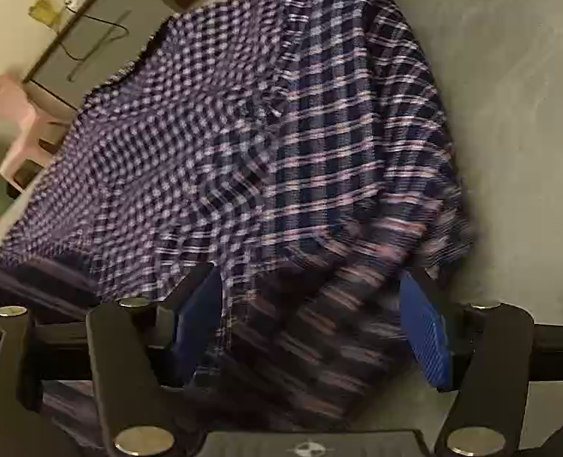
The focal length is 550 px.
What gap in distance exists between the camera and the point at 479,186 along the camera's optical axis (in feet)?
0.825

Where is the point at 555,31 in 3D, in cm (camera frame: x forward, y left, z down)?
(24.8, -13.8, -9.6)

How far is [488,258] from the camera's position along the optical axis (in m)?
0.232

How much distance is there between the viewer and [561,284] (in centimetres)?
20.1

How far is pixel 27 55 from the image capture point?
6.919 feet

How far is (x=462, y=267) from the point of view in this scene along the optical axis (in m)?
0.240

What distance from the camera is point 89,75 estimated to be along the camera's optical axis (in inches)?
71.12

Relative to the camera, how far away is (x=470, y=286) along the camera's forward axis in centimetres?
23.4

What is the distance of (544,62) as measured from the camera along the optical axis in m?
0.248

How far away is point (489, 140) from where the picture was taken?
0.257m

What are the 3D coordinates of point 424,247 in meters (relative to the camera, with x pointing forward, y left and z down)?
(0.226, -0.058, 0.009)

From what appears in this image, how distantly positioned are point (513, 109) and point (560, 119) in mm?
28

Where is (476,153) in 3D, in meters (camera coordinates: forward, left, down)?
(0.260, -0.093, -0.035)
